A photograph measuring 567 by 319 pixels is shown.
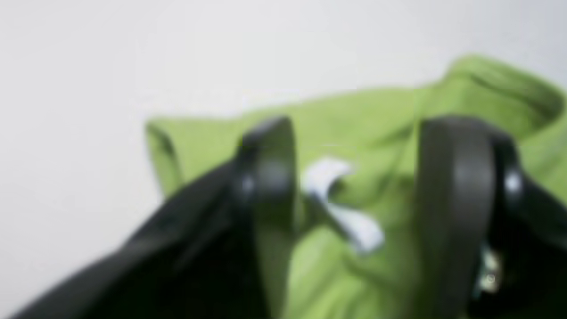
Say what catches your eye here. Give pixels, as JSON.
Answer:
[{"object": "white tag", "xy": [340, 215]}]

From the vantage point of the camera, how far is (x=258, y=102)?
0.499ft

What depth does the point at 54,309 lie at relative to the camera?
0.066m

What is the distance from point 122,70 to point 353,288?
8.3 centimetres

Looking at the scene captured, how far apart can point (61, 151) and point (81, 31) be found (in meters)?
0.031

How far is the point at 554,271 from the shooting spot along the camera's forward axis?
7.0cm

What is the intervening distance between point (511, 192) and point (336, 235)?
0.062 m

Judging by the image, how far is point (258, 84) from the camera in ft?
0.501

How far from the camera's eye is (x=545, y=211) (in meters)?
0.079

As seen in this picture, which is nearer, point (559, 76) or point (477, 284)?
point (477, 284)

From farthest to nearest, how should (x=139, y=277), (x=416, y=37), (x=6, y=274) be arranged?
(x=416, y=37), (x=6, y=274), (x=139, y=277)

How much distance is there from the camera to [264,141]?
0.093m

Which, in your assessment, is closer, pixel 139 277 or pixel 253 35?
pixel 139 277

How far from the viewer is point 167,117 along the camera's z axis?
5.41 inches

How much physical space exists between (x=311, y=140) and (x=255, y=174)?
0.058m

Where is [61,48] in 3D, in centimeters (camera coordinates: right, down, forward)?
(-5.3, -2.7, 13.0)

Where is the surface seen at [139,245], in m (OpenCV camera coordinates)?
(-0.022, 0.014, 0.080)

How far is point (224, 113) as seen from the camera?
0.146 meters
